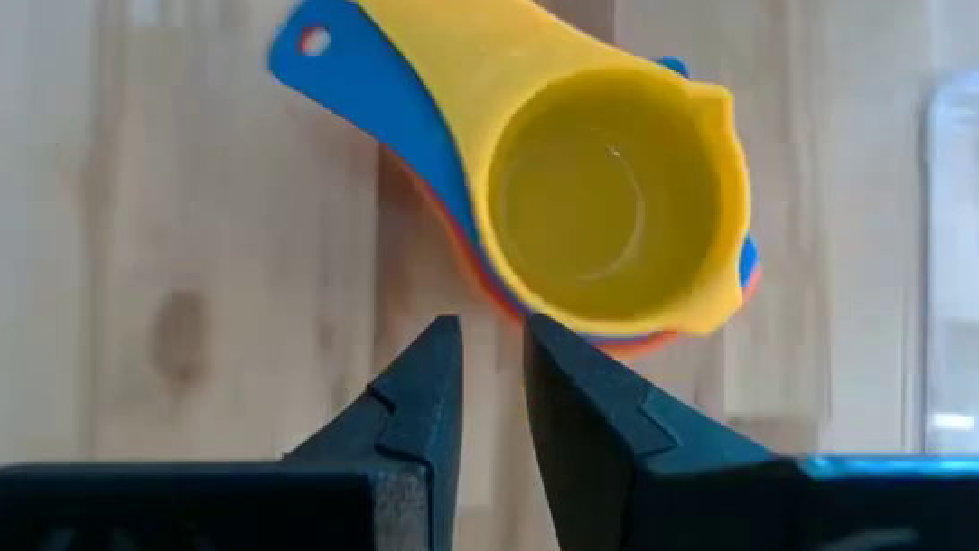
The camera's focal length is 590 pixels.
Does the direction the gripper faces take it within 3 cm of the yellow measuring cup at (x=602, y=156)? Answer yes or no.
no
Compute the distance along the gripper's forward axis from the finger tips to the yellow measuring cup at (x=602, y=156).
7.9 cm
